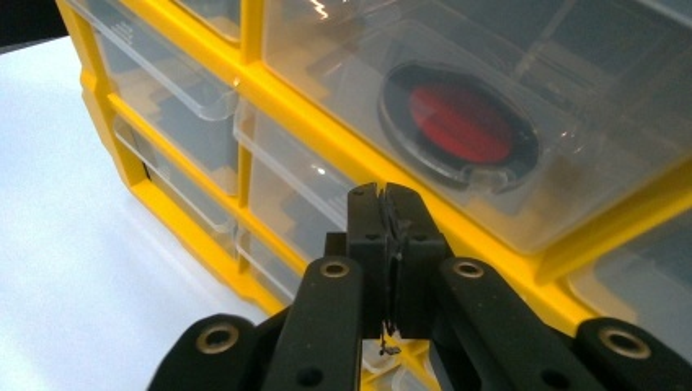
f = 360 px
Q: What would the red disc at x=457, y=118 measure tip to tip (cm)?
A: Roughly 3.1 cm.
